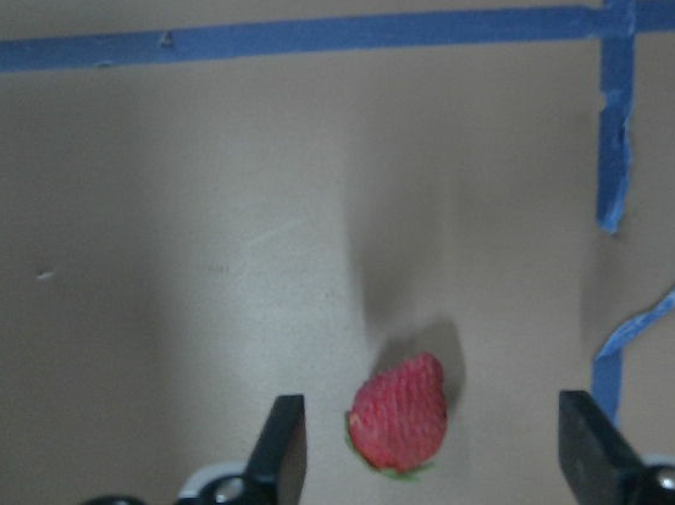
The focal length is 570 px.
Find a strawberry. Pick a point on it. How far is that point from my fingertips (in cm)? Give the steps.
Where the fingertips would meet: at (430, 418), depth ≈ 16.0 cm
Strawberry: at (398, 420), depth ≈ 16.0 cm
Forward = object depth − fingertip depth = 16.0 − 16.0 = 0.0 cm
Right of the fingertips ≈ -0.9 cm
Down from the fingertips ≈ 0.0 cm
Total distance = √(forward² + right² + down²) = √(0.0² + (-0.9)² + 0.0²) = 0.9 cm
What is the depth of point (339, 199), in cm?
18.1
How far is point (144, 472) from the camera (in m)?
0.20
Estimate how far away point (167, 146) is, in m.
0.18
